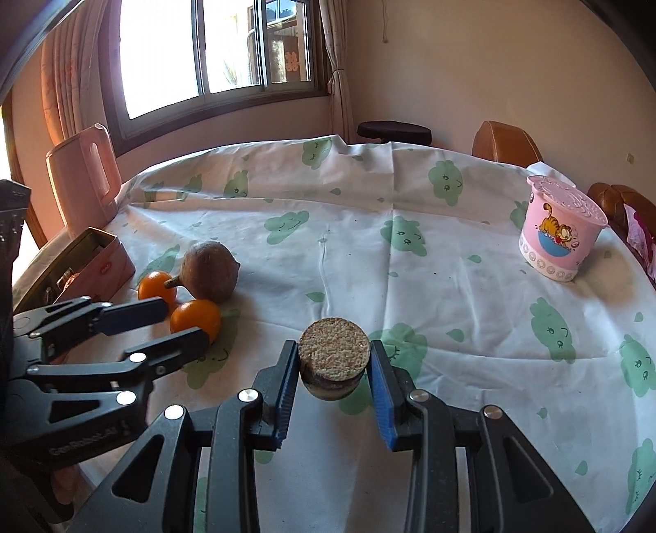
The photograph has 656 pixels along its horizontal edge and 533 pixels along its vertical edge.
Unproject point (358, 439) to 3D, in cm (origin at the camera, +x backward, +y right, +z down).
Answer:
(-10.9, 1.4, 7.9)

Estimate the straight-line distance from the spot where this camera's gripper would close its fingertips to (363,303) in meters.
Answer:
0.056

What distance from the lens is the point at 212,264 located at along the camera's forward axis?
0.164 meters

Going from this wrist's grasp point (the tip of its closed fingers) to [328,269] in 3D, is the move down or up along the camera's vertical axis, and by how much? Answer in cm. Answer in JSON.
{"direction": "up", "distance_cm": 4.7}

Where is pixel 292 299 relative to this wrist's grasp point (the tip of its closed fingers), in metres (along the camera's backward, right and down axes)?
(-0.054, -0.029, -0.024)

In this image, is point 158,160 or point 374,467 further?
point 158,160

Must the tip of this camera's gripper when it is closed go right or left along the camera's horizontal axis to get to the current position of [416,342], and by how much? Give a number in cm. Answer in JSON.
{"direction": "right", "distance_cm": 5.3}

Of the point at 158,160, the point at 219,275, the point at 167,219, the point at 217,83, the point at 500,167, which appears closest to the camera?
the point at 219,275

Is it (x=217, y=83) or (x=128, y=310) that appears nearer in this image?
(x=128, y=310)

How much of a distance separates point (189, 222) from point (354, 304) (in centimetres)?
24.8

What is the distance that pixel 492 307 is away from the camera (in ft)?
0.550

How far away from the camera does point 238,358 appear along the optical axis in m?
0.149

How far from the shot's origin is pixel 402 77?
161.2cm

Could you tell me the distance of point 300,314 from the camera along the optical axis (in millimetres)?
174

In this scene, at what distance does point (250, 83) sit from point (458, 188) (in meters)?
1.762

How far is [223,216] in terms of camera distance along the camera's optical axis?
28.9 centimetres

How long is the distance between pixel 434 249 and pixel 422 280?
0.049 metres

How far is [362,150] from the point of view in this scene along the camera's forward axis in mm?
303

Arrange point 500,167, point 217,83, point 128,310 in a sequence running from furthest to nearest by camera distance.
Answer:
point 217,83 → point 500,167 → point 128,310

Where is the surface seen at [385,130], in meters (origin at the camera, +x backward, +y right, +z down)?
(-1.603, 0.404, -1.129)

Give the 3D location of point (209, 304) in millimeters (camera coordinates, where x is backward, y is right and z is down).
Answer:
(-155, -82, 15)

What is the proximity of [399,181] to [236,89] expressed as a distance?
157.3 cm

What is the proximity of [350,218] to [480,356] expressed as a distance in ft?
0.617

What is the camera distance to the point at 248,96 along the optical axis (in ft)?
4.076

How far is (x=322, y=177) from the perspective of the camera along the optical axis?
0.298 meters

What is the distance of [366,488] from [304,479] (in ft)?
0.100

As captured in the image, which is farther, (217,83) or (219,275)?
(217,83)
